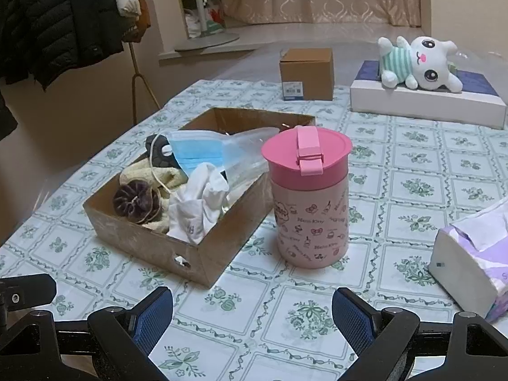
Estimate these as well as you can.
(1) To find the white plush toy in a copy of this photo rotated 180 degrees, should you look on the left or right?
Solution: left
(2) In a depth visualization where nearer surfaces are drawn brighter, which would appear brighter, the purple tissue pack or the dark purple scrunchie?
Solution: the purple tissue pack
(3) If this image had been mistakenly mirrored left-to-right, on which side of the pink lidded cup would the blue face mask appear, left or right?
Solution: right
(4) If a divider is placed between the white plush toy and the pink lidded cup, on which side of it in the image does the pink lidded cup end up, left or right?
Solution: left
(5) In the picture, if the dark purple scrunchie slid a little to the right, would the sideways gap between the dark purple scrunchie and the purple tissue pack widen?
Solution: no
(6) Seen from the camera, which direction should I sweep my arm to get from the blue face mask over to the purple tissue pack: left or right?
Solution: right
